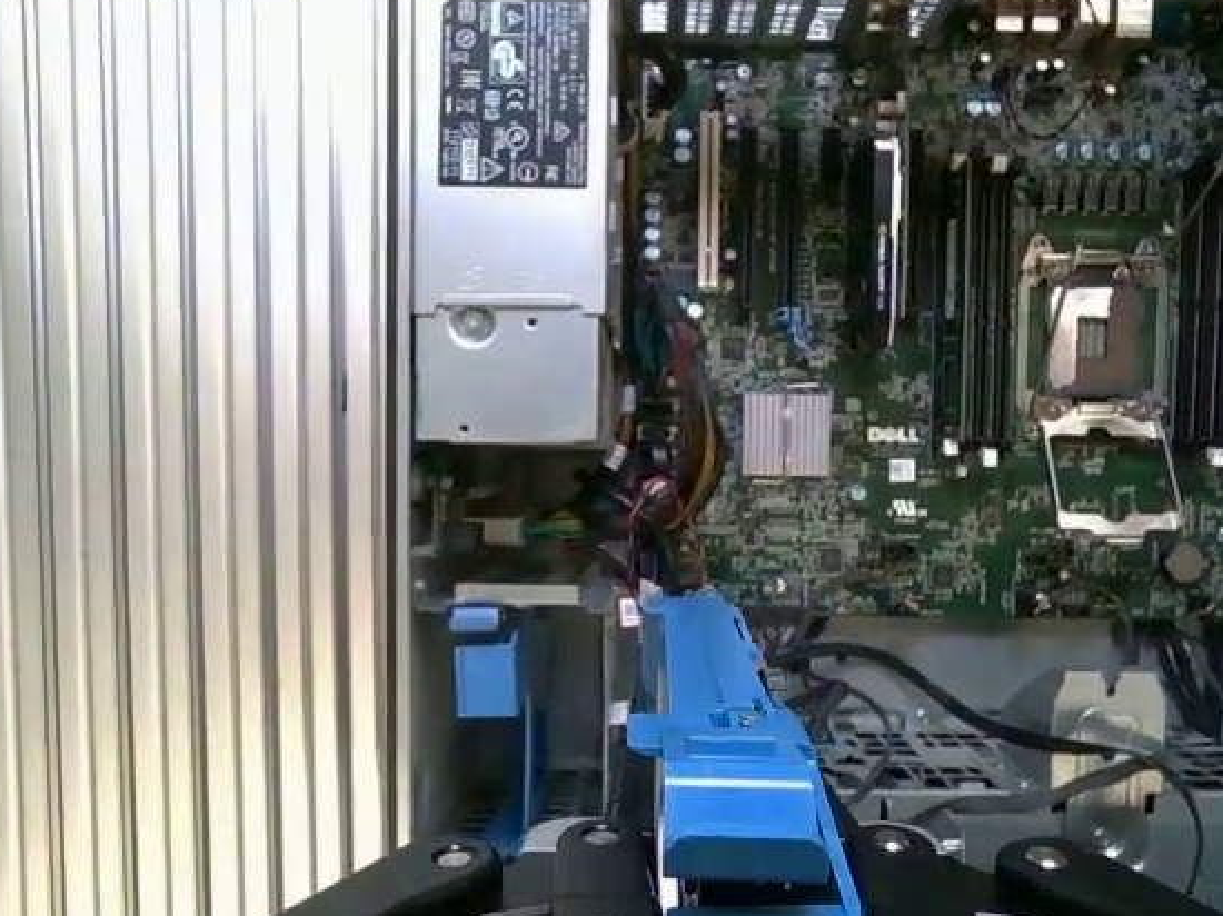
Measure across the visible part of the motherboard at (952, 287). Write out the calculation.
Actual size ≈ 29.2 cm
Opposite edges: (948, 614), (955, 45)
Size in pixels = √((955 - 948)² + (614 - 45)²) = 569 px
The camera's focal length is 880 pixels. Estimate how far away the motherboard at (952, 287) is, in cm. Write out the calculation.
Depth = focal length × actual size / size in pixels = 880 × 29.2 / 569 = 45.2 cm
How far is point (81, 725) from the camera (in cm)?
48.4
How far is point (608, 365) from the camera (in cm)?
34.1
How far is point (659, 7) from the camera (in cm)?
40.6
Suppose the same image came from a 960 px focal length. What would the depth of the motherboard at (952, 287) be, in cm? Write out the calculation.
Depth = focal length × actual size / size in pixels = 960 × 29.2 / 569 = 49.3 cm
